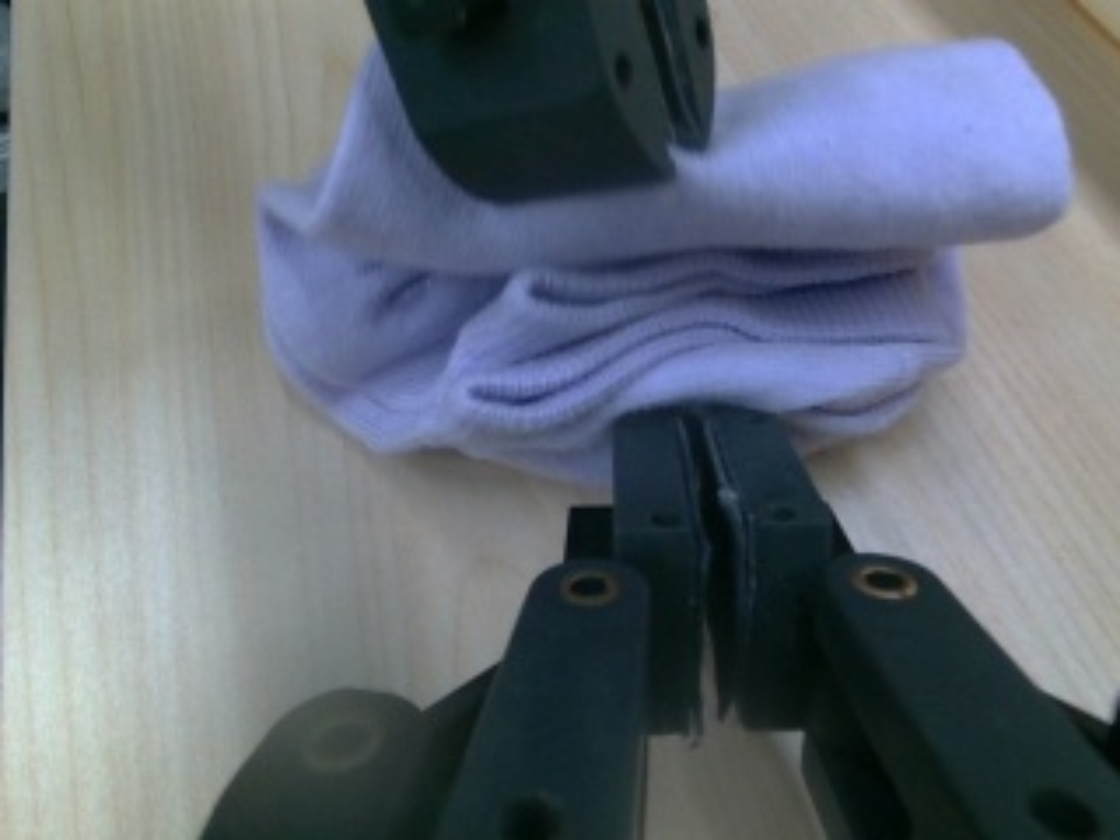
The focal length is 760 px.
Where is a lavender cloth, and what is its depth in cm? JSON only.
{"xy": [484, 323], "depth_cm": 8.9}
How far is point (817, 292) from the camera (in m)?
0.094
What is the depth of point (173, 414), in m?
0.128
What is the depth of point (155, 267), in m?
0.143
